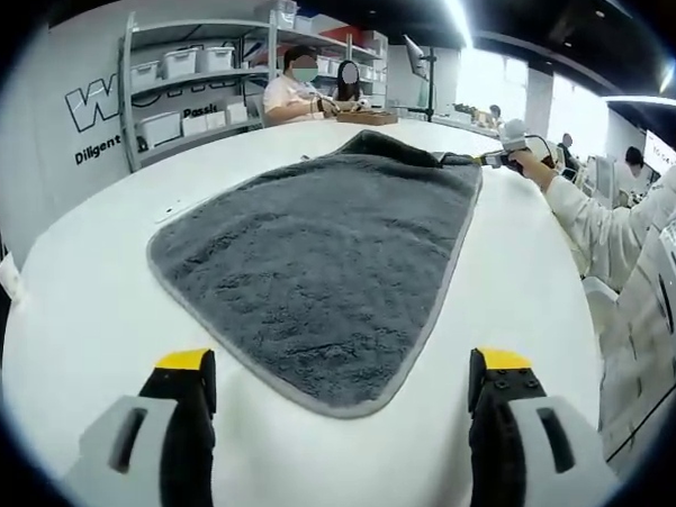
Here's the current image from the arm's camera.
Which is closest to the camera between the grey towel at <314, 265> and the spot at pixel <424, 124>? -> The closer one is the grey towel at <314, 265>.
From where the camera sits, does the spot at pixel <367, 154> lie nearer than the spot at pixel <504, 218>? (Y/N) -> N
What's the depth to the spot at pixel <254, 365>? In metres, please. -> Close to 0.132 m.
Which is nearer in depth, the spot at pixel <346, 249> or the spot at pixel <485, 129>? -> It looks like the spot at pixel <346, 249> is nearer.
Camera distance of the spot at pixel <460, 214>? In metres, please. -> Somewhere near 0.296 m.
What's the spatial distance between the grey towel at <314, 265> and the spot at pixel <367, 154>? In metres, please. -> 0.345 m
